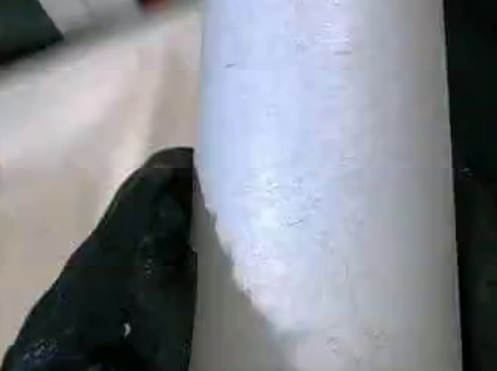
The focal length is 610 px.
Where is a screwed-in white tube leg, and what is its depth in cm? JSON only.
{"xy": [329, 321], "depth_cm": 7.5}
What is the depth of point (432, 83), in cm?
8.8
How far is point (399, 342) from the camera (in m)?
0.076
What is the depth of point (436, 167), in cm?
8.5
